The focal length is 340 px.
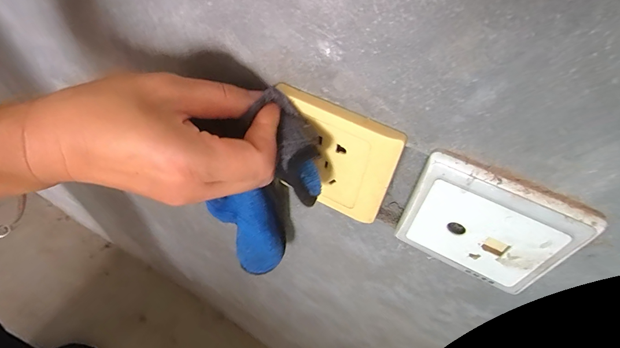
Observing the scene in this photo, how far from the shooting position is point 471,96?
15.5 cm

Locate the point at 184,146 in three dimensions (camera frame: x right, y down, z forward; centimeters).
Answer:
(-6.0, -1.3, 16.0)

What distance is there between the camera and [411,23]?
14.7 cm

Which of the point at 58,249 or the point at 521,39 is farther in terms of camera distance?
the point at 58,249

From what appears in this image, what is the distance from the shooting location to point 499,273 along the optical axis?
0.21 metres

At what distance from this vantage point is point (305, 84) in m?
0.20

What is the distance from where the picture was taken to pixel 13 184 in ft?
0.55

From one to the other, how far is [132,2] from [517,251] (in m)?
0.29

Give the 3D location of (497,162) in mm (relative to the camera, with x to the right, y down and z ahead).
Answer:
(94, -6, 170)

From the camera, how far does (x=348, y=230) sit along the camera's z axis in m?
0.28

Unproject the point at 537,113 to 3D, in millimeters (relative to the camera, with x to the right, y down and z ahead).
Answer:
(98, -26, 145)

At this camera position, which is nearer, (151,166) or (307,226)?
(151,166)

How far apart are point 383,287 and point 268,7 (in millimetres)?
257

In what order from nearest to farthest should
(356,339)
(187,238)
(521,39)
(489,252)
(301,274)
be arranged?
1. (521,39)
2. (489,252)
3. (301,274)
4. (356,339)
5. (187,238)

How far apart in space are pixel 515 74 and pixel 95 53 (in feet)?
1.10

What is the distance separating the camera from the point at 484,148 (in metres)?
0.17

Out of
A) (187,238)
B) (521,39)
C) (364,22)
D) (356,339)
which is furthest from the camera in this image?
(187,238)

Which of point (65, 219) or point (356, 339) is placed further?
point (65, 219)

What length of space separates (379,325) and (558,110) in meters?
0.31

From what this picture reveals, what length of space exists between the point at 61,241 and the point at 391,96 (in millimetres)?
1067

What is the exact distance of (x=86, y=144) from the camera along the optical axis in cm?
16.2

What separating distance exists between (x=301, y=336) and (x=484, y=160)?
52.7 cm

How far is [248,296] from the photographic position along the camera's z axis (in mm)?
595
